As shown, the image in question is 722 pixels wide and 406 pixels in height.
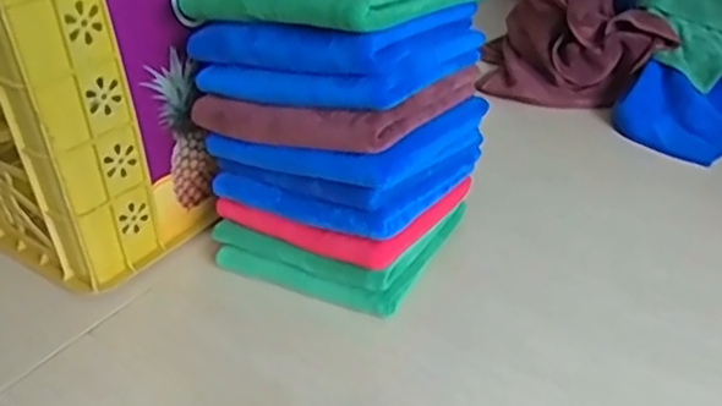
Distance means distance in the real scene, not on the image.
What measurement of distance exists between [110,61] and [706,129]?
0.64 meters

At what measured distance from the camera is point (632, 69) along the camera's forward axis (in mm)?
871

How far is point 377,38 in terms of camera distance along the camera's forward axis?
0.48 m

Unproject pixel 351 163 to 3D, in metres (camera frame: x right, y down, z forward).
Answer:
(-0.007, -0.028, 0.516)

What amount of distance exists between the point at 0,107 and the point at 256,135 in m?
0.21

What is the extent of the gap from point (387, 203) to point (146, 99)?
8.99 inches

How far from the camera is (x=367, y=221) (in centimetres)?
54.2

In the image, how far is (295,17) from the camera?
19.63 inches

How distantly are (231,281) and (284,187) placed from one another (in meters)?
0.12

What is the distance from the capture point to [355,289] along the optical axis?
1.942 ft

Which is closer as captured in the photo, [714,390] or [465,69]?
[714,390]

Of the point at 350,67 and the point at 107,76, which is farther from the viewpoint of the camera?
the point at 107,76

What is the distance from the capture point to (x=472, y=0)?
579 mm

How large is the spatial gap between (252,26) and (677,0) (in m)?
0.61

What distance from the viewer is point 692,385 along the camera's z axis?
0.52 metres

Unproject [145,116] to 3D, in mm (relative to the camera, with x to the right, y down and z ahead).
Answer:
(-183, -73, 612)

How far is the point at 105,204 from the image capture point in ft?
2.00

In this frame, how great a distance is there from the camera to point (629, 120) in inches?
33.56

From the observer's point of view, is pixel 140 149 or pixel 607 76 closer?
pixel 140 149

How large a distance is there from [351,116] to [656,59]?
52.0 centimetres

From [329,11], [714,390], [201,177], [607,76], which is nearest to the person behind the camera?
[329,11]

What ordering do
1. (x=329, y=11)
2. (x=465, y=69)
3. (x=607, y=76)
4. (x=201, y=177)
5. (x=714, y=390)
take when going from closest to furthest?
(x=329, y=11) → (x=714, y=390) → (x=465, y=69) → (x=201, y=177) → (x=607, y=76)

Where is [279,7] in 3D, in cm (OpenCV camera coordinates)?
(-5.7, -13.6, 50.2)
